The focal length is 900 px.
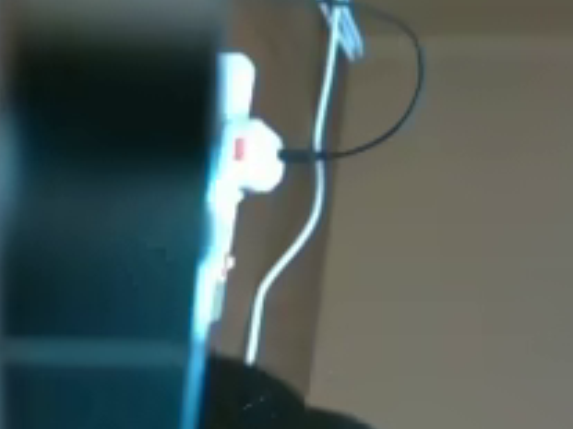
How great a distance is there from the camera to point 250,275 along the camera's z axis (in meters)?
0.830

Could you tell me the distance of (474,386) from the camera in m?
1.021

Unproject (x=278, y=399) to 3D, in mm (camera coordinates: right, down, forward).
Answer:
(-3, 44, 219)

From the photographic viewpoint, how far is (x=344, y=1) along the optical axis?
100.2cm

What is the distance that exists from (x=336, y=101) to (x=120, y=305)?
1039 mm

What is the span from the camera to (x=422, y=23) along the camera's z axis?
1099 mm

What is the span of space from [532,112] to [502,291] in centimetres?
20.5

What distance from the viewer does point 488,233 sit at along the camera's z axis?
41.53 inches

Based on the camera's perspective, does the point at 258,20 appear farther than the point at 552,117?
No

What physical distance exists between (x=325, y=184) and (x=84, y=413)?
100.3 cm

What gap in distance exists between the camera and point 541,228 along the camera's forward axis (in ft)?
3.422

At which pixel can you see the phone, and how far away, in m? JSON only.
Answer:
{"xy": [98, 145], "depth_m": 0.046}

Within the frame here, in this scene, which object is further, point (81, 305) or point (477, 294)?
point (477, 294)

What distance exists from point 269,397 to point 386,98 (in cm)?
92.4

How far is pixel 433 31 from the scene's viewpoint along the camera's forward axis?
3.676 feet

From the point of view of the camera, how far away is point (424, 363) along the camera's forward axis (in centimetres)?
103.8

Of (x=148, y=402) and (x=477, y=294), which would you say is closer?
(x=148, y=402)

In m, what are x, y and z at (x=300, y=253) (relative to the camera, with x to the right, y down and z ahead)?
(0.010, 0.040, 0.983)
